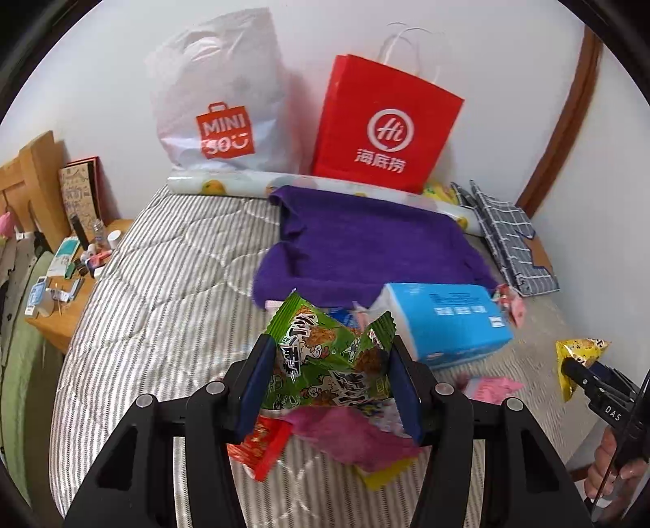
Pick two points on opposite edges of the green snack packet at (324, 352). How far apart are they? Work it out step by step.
Physical span: about 4.8 cm
Edge pixels: (277, 350), (388, 356)
Span in the image = sqrt((388 - 277)^2 + (356 - 350)^2) = 111 px
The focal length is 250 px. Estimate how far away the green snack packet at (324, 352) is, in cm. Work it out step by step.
Depth = focal length * physical span / span in the image = 250 * 4.8 / 111 = 10.8 cm
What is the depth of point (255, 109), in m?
0.30
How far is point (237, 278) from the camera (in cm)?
27.6
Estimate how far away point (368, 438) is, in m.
0.14
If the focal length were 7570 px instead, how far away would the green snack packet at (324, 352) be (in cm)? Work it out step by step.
Depth = focal length * physical span / span in the image = 7570 * 4.8 / 111 = 327.4 cm
